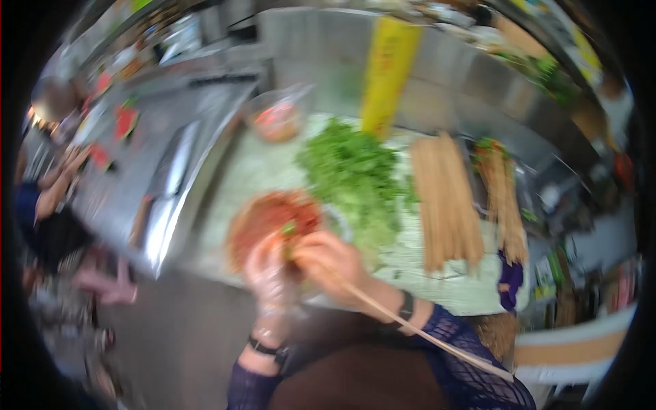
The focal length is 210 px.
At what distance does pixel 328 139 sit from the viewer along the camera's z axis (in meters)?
0.511

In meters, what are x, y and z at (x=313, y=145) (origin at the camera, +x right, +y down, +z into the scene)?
(-0.048, -0.159, 0.517)

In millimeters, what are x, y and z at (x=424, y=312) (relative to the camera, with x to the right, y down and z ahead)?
(148, 168, 281)

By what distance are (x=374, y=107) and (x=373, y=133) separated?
7.0cm

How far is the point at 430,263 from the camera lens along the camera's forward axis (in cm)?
42.8

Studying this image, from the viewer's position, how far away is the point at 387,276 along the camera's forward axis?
412 millimetres

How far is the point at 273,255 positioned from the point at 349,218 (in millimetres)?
200

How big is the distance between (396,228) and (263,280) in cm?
30.6

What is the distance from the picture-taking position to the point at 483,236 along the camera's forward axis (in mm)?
446

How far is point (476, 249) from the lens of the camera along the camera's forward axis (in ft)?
1.431

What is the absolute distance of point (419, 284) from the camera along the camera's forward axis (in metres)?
0.411

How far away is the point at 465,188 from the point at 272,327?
1.866 ft

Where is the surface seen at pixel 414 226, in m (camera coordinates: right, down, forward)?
(0.195, 0.046, 0.466)

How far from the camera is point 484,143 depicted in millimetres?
537

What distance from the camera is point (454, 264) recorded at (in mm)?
426

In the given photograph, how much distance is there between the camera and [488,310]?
37.9 cm

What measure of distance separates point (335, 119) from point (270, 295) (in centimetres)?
47.4
